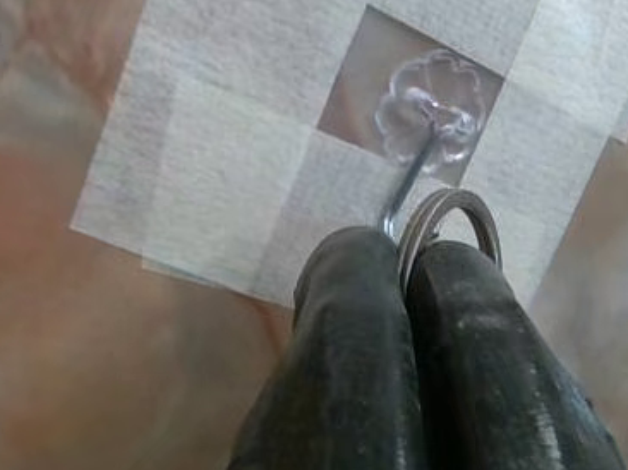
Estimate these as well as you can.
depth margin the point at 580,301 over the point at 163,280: 38 mm
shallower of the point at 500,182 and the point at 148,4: the point at 148,4
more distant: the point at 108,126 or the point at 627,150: the point at 627,150
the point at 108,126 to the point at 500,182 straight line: 78 mm
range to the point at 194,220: 122 mm
